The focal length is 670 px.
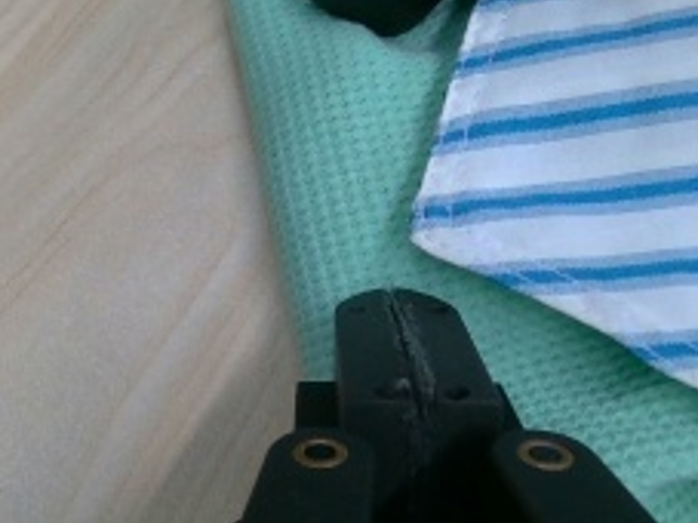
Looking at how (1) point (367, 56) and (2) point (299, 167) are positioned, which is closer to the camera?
(2) point (299, 167)

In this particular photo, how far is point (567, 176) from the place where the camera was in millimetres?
125

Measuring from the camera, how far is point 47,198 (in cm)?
12.8

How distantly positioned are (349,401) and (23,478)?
0.066 metres

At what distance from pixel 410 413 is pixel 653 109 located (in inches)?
3.66

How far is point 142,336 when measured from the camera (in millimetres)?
119

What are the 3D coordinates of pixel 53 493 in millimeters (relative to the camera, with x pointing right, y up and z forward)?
(-49, -39, 107)

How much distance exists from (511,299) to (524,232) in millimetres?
12

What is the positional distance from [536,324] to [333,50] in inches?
2.71

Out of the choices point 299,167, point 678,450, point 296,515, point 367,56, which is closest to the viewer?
point 296,515

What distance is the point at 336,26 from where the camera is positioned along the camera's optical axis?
5.50 inches

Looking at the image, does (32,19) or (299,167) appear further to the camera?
(32,19)

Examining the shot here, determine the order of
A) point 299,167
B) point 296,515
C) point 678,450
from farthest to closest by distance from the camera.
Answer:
1. point 299,167
2. point 678,450
3. point 296,515

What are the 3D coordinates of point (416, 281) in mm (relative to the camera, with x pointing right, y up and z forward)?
(11, -3, 105)

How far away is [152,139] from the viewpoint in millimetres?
136

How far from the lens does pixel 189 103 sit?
0.141 meters

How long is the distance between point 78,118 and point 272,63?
0.041m

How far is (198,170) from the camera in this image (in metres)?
0.134

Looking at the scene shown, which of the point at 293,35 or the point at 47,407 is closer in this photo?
the point at 47,407

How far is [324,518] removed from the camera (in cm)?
5.9

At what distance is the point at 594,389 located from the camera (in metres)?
0.098

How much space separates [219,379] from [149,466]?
0.062 ft

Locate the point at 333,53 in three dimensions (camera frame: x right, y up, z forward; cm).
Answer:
(-0.3, 4.1, 13.6)
